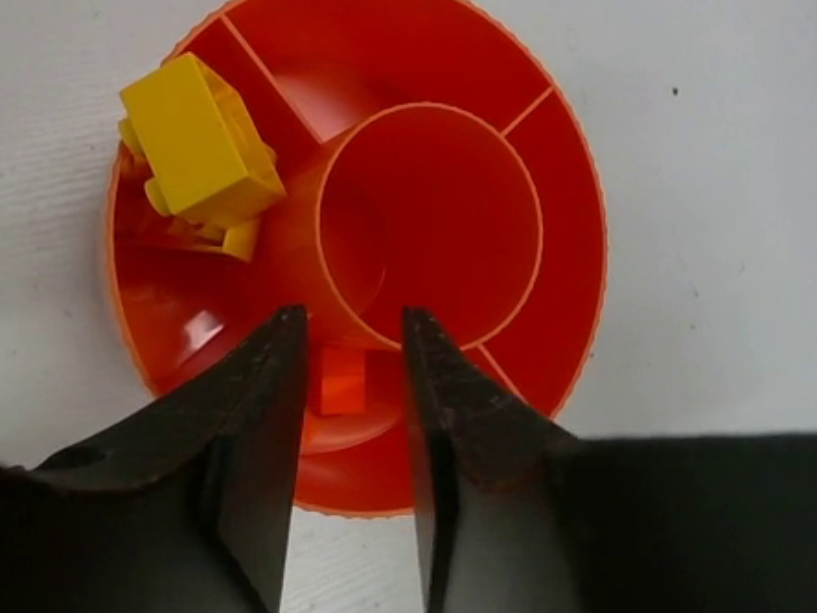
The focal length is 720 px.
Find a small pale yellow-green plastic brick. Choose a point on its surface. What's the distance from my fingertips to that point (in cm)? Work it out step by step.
Where the fingertips would meet: pixel (348, 320), depth ≈ 14.9 cm
Small pale yellow-green plastic brick: pixel (214, 177), depth ≈ 15.3 cm
Ahead = object depth - fingertip depth = 15.3 - 14.9 = 0.4 cm
Right of the fingertips ≈ -2.9 cm
Down from the fingertips ≈ -3.0 cm
Straight-line distance = √(ahead² + right² + down²) = √(0.4² + (-2.9)² + (-3.0)²) = 4.2 cm
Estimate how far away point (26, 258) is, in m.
0.24
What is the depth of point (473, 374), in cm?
10.3
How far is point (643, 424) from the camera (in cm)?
34.6
